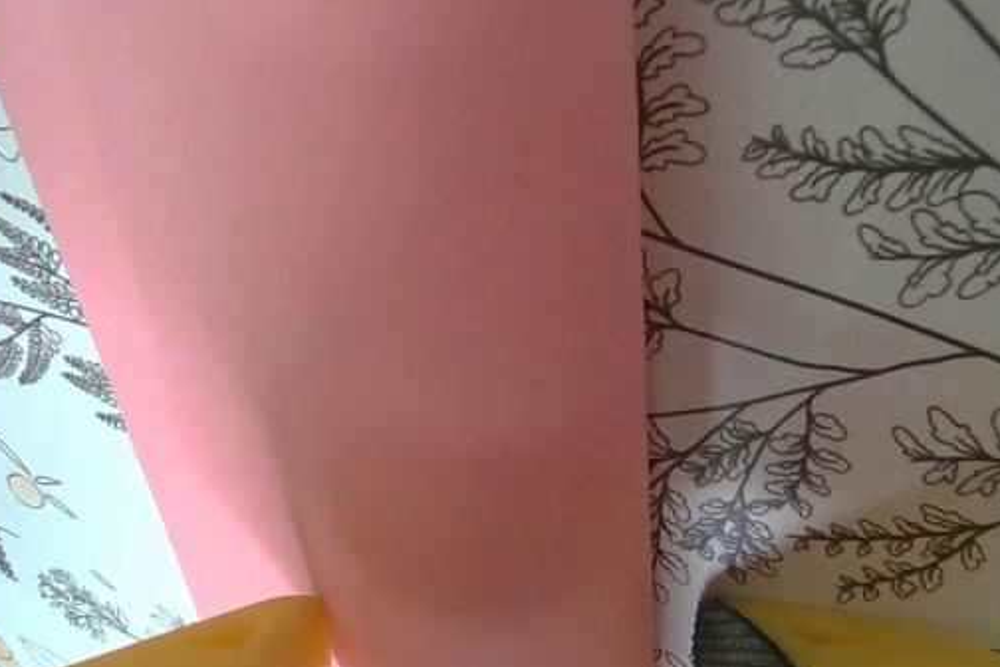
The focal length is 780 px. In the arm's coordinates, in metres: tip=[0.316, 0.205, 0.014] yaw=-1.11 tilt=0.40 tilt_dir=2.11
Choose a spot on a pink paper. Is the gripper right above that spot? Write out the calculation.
Pink paper: at (318, 94)
Going straight down, the gripper lands at: (529, 626)
Gap right in the image ≈ -0.019 m
Gap up in the image ≈ 0.062 m
Image right, in the arm's axes = (cos(yaw), sin(yaw)) = (cos(-1.11), sin(-1.11)) = (0.445, -0.896)
Image up, in the arm's axes = (-sin(yaw), cos(yaw)) = (0.896, 0.445)
Move = gap right * image right + gap up * image up = -0.019 * (0.445, -0.896) + 0.062 * (0.896, 0.445) = (0.047, 0.045) m
Target = tip + move = (0.316, 0.205) + (0.047, 0.045) = (0.363, 0.250) m
Distance to move = sqrt(0.047^2 + 0.045^2) = 0.065 m
Lined up (within 0.02 m)? 0.065 >= 0.02, so no
